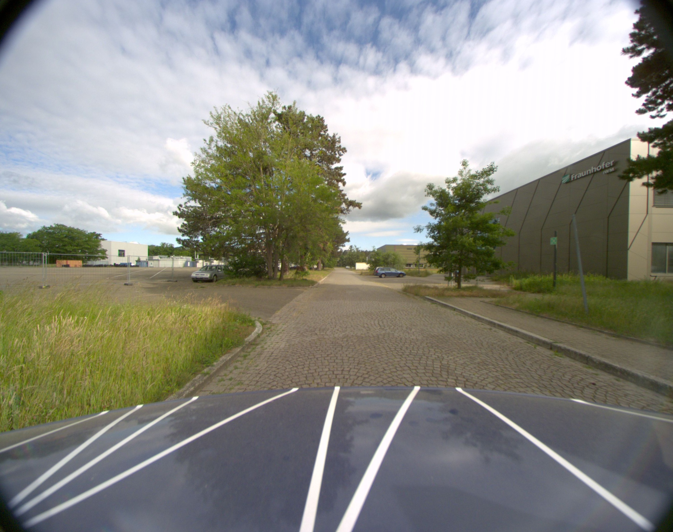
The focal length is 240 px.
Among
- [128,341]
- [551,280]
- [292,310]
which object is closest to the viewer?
[128,341]

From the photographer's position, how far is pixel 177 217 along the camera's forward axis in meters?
22.4

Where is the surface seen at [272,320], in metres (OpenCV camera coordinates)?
(-2.08, 1.64, 7.52)

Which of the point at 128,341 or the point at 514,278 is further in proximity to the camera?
the point at 514,278

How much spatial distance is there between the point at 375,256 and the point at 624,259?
3173 centimetres

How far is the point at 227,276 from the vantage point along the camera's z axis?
2036 centimetres

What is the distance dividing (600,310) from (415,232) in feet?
29.2

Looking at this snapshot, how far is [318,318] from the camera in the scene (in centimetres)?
753

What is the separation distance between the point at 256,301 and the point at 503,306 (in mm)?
10105

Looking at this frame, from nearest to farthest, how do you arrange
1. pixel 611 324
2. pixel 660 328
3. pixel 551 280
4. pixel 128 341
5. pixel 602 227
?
pixel 128 341 → pixel 660 328 → pixel 611 324 → pixel 551 280 → pixel 602 227

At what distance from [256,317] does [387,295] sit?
771 centimetres

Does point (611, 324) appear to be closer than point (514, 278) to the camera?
Yes

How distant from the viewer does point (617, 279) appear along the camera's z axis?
53.3ft

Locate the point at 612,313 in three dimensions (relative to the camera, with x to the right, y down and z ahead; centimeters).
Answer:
(698, 113, 601)

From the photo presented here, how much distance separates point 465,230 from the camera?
13.0 meters

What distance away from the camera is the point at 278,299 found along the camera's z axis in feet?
37.8

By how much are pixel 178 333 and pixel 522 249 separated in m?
30.7

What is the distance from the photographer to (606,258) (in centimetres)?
1698

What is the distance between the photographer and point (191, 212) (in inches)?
741

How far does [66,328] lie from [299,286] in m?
13.1

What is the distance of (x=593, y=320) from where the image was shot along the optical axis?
6106 millimetres

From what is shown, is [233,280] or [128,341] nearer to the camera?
[128,341]

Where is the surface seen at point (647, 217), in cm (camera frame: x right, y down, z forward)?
(2058, -341, 1571)
